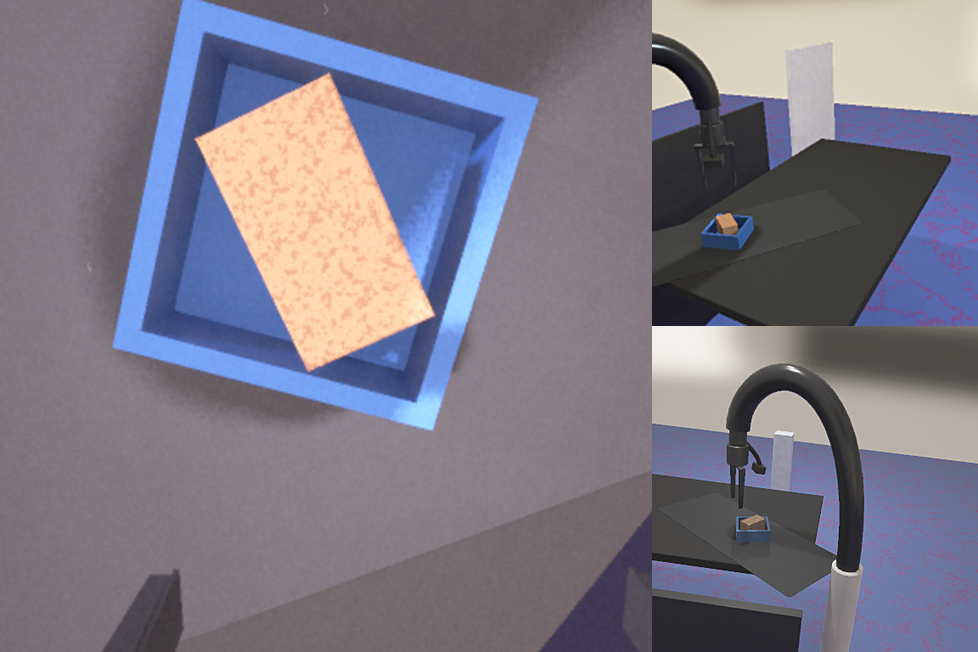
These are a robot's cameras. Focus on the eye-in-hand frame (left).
Q1. Depth of the tray @ (416,161) from the viewer? In m, please.
A1. 0.206 m

Q2. What is the depth value of the box @ (315,223)? In m, please.
A2. 0.160 m

Q3. What's the depth of the spot at pixel (41,554) in this frame? In m, please.
A3. 0.244 m

